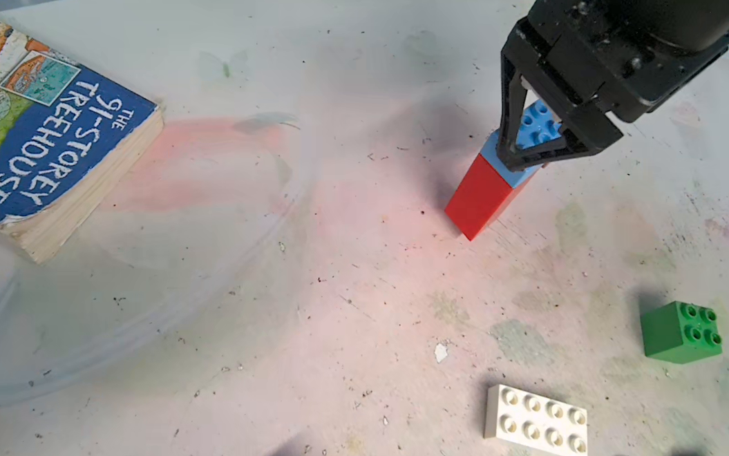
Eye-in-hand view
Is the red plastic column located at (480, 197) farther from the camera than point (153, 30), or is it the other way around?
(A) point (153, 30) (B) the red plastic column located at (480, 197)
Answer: A
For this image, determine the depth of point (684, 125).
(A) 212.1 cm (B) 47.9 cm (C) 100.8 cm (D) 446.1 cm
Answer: B
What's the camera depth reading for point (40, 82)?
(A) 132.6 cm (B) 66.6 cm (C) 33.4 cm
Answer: C
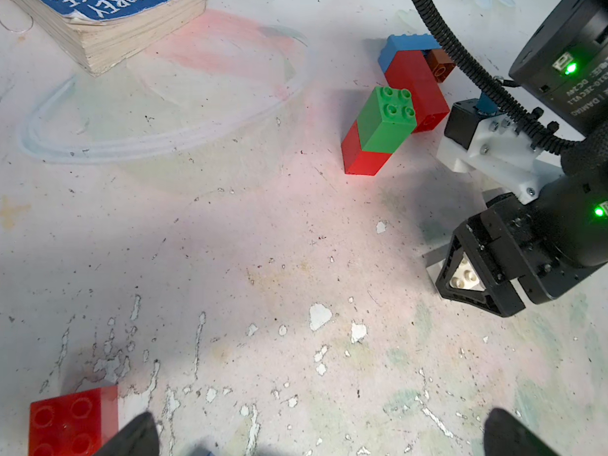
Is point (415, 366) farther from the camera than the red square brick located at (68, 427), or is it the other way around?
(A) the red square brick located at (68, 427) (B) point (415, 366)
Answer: B
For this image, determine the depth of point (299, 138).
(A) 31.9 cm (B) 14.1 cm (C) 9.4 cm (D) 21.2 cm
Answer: A
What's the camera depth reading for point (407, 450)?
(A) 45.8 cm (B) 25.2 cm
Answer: B
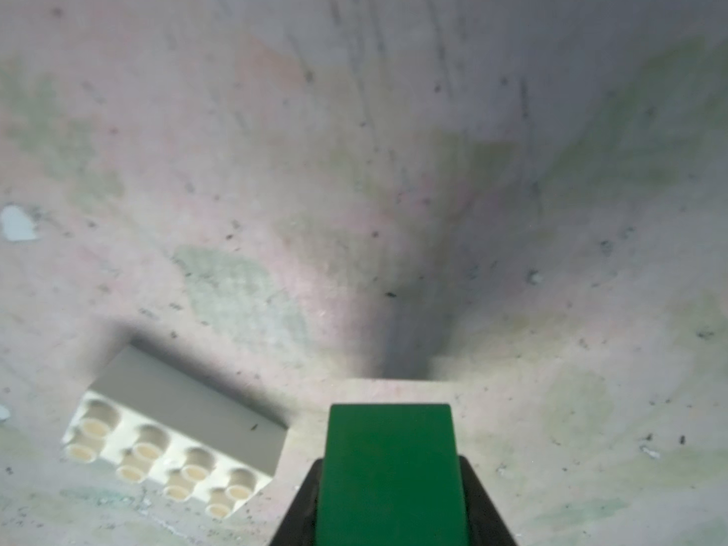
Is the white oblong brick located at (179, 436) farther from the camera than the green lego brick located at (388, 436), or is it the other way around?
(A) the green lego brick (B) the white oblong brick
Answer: B
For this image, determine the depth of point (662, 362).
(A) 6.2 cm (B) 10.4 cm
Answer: B
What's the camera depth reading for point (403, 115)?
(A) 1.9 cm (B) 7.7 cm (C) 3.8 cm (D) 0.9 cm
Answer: B
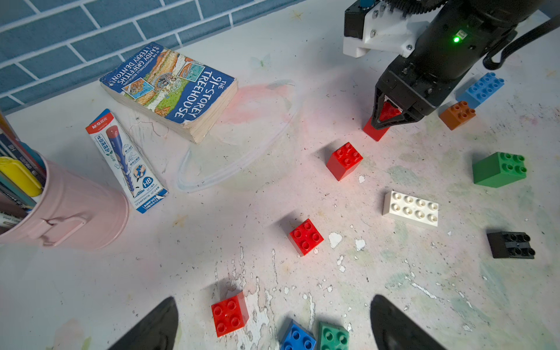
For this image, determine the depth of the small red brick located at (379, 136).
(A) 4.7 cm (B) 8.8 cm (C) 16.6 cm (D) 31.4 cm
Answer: D
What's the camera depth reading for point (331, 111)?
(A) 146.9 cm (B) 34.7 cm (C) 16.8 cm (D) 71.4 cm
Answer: B
